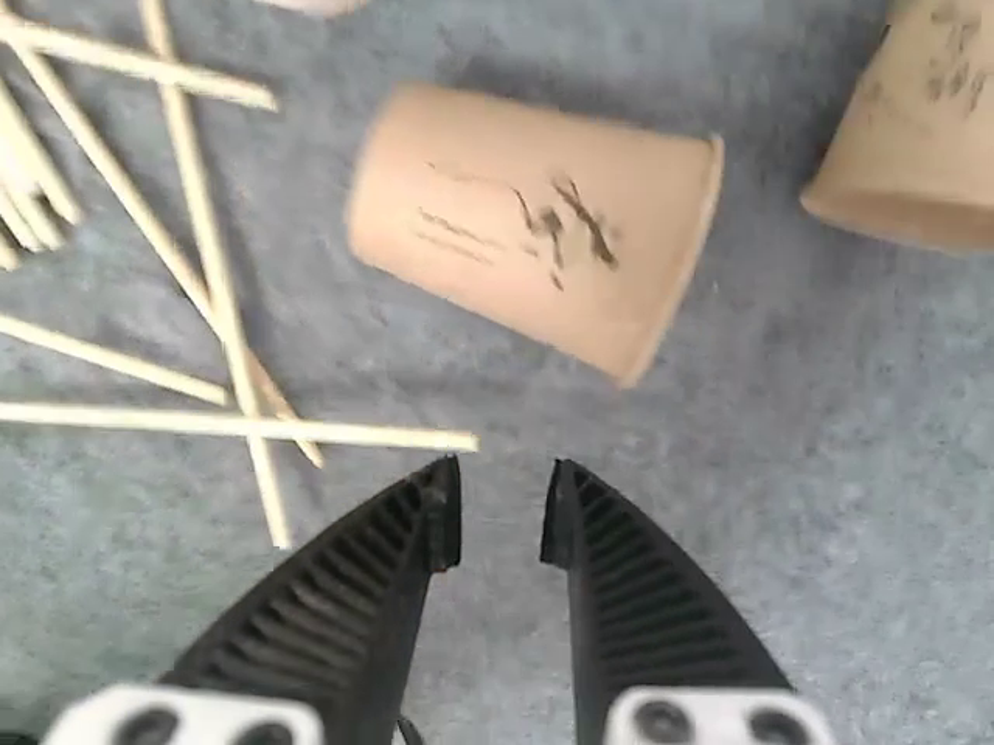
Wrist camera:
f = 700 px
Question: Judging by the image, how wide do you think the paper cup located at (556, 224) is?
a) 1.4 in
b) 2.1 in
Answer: b

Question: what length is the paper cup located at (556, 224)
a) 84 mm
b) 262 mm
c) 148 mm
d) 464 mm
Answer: a

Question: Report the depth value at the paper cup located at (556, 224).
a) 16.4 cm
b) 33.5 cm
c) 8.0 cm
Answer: a

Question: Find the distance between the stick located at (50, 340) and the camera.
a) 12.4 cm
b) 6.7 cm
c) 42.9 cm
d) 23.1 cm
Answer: d

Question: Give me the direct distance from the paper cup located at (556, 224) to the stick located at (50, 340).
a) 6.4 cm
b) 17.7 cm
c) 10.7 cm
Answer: b

